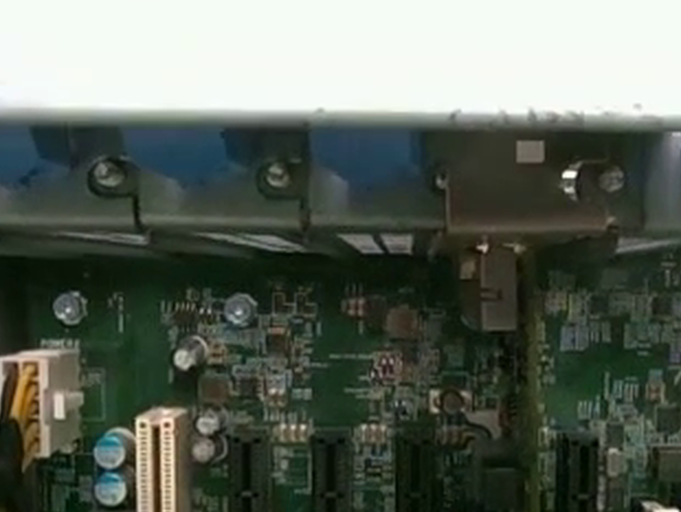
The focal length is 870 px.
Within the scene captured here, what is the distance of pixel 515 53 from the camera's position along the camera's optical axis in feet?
0.217

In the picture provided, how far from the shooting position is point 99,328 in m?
0.223

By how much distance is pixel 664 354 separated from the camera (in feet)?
0.692

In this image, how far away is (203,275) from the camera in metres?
0.222

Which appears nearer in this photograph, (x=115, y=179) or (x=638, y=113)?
(x=638, y=113)

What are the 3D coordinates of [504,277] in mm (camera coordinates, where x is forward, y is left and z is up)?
(148, -28, -4)

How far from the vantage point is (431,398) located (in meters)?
0.216

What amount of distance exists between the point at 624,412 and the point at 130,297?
12.8cm

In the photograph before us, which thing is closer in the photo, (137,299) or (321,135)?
(321,135)

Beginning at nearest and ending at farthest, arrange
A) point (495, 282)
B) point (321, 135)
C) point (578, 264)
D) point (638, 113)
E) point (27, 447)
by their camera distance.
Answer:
point (638, 113) → point (321, 135) → point (495, 282) → point (27, 447) → point (578, 264)

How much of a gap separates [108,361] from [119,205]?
0.394 feet

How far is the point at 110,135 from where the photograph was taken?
110 mm

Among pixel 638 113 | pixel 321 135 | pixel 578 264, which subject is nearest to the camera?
pixel 638 113

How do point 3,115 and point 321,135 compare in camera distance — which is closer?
point 3,115

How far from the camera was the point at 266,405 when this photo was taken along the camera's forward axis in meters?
0.219

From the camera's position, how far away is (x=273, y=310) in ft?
0.721

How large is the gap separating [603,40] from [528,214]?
41 millimetres

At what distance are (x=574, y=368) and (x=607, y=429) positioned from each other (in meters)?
0.018

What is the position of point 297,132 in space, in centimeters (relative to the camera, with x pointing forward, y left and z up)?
(10.8, 0.5, 1.4)

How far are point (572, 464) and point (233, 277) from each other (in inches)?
3.76

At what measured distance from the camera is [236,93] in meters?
0.068

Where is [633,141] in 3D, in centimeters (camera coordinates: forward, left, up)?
(10.5, -3.6, 1.4)
